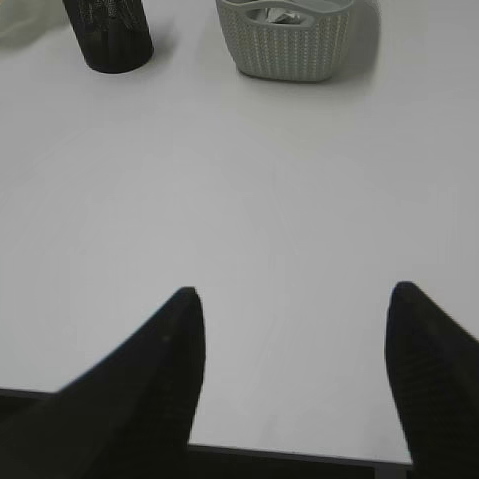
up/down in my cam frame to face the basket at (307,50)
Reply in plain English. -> Shift up.
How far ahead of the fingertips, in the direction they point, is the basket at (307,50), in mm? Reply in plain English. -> Roughly 419mm.
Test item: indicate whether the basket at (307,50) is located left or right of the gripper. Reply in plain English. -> Going by the photo, right.
